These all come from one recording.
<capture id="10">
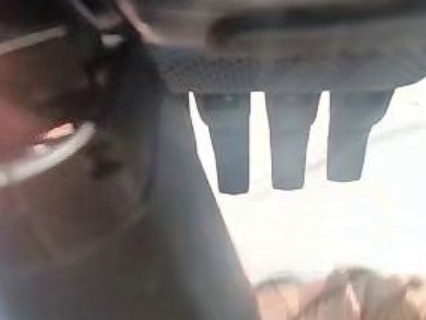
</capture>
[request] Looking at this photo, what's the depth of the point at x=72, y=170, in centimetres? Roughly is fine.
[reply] 7
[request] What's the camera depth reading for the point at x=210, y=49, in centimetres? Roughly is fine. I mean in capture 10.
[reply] 6
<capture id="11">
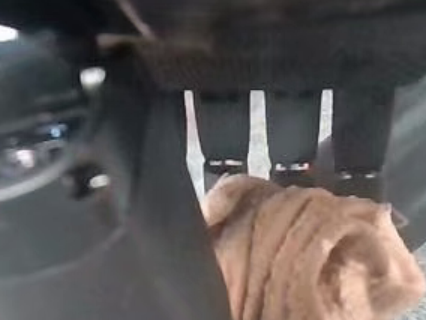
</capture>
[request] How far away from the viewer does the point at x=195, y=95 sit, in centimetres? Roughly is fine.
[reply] 13
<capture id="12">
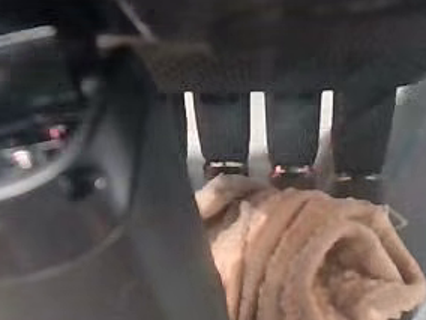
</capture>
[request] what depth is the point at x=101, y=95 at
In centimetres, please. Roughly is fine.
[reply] 7
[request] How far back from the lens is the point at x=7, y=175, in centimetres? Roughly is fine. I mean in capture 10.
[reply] 6
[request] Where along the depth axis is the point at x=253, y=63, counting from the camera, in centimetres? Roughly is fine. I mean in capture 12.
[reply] 8
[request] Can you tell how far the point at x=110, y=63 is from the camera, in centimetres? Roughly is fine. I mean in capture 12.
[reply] 7
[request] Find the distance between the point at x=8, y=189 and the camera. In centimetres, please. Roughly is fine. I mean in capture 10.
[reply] 6
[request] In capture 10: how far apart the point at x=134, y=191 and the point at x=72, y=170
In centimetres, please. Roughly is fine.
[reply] 1
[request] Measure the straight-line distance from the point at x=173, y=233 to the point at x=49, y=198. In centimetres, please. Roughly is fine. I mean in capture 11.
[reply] 2
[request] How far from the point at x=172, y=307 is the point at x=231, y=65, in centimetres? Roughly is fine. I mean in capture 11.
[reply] 4
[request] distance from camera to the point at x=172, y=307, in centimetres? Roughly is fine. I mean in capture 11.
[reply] 8
